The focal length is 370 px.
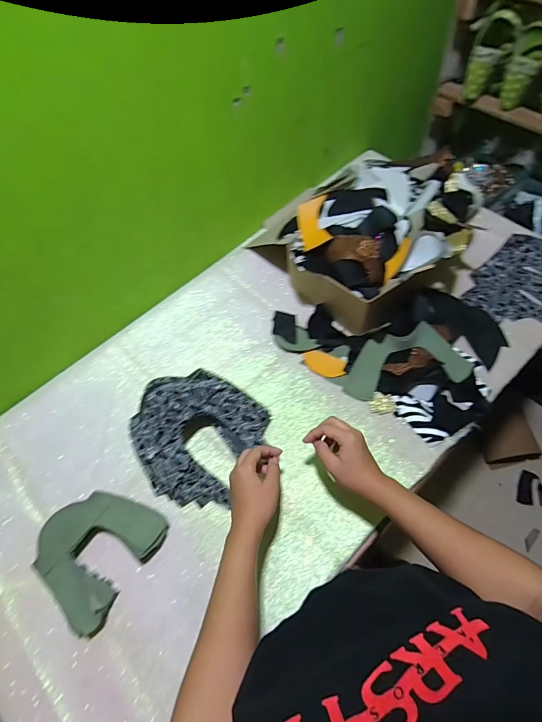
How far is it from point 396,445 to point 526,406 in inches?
37.94

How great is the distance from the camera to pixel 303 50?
2.175 ft

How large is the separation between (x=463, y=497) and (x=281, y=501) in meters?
0.96

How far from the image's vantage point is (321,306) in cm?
74.1

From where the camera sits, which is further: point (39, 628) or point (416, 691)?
point (39, 628)

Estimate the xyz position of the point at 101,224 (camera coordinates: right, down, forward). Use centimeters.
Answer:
(-28.0, -22.5, 64.7)

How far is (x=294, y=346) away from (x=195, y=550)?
1.244 ft

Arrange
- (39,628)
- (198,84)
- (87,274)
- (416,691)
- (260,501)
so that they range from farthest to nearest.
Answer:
(87,274) > (198,84) > (39,628) > (260,501) > (416,691)

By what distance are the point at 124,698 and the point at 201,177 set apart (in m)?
0.79

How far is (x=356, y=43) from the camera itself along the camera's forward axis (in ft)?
2.37

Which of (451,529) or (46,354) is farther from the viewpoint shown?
(46,354)

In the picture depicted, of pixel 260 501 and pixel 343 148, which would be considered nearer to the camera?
pixel 260 501

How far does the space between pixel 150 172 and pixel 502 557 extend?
0.73 metres

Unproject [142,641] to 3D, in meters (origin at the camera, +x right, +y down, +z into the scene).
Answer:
(-0.175, 0.384, 0.501)

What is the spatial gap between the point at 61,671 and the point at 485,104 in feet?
4.14

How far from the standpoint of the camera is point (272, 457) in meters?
0.52

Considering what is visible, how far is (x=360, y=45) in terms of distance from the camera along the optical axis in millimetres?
731

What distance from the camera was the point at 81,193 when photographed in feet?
1.99

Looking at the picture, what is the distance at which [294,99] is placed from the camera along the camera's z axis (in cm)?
71.9

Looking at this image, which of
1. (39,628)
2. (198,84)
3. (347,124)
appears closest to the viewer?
(39,628)

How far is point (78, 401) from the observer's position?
689 millimetres

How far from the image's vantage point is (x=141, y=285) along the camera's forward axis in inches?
29.94

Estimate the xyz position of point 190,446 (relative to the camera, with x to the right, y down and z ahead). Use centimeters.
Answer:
(-13.4, 14.4, 62.6)
